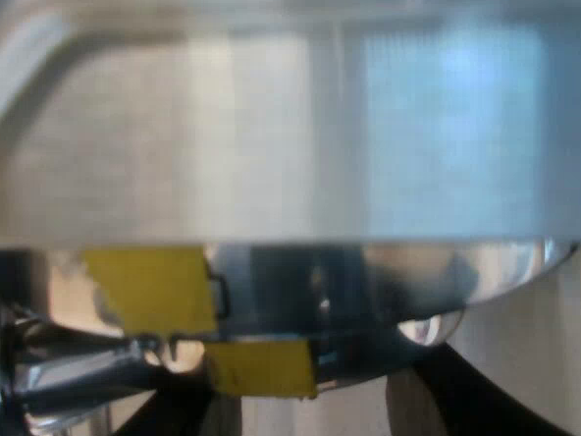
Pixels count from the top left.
Give me the range from the camera to pixel x=180, y=429. I need it in inches. No need to be exact.
3 inches

Tell me the distance from the viewpoint to pixel x=407, y=410. I need it in inches. No need to be exact.
4 inches

What's the 3D distance pixel x=407, y=410 to pixel x=488, y=425? I need it in inches. No need to be exact.
1 inch

Could you estimate how far pixel x=488, y=425 is from the camera? I need it in inches. No need to be exact.
3 inches

